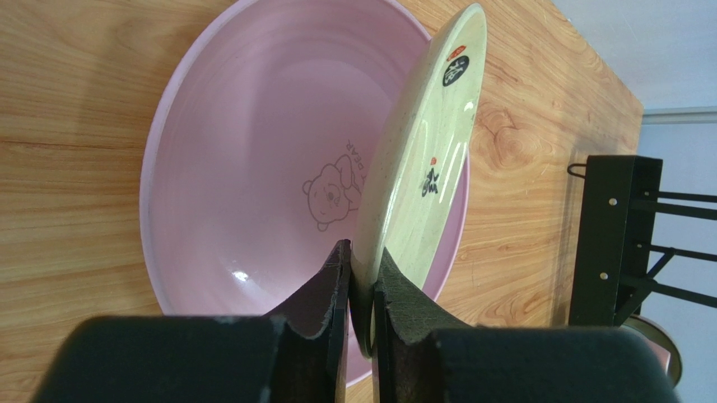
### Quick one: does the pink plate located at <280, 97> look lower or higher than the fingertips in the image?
The pink plate located at <280, 97> is higher in the image.

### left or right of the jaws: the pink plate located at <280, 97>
Left, judging by the image.

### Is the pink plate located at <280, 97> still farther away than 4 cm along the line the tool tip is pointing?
yes

